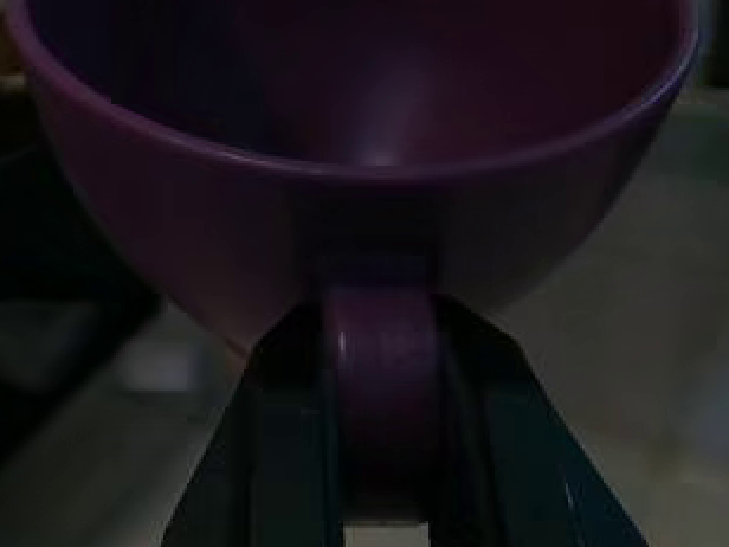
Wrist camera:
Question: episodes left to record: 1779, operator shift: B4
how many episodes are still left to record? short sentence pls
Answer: There are 1779 episodes left to record.

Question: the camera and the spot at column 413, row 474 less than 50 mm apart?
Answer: No.

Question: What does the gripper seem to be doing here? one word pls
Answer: Grasping

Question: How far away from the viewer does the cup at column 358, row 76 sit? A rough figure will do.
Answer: 172 mm.

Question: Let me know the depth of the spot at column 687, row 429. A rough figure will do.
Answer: 1109 mm.

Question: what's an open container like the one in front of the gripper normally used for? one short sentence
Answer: It's normally used to hold drinks or food.

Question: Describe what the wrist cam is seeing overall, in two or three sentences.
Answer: The image is dark and a bit blurry, with a rounded purple cup or bowl-like container filling the upper part of the view. Dark gripper fingers come up from the bottom edge with a purple strip, likely a handle, between them. The background is a dim, pale surface with some dark shapes on the left.

